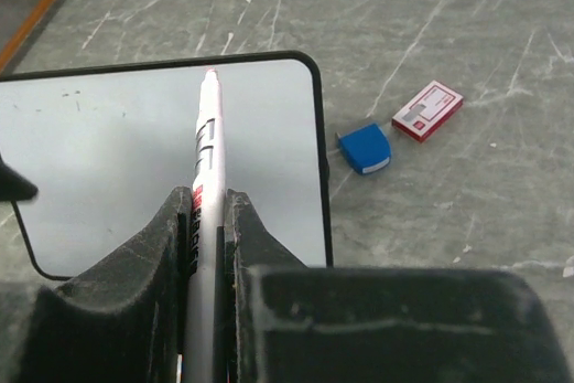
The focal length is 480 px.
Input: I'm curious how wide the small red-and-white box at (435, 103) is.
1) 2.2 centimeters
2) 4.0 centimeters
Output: 2) 4.0 centimeters
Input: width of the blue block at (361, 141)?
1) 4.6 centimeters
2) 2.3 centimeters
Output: 1) 4.6 centimeters
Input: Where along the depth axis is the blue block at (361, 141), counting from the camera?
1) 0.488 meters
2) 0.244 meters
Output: 1) 0.488 meters
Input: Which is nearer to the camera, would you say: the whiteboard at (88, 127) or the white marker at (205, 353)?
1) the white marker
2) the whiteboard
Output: 1) the white marker
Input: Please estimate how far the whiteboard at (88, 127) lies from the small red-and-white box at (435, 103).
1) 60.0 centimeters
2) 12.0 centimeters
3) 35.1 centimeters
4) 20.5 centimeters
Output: 3) 35.1 centimeters
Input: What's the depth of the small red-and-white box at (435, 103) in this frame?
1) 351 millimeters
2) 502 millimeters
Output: 2) 502 millimeters
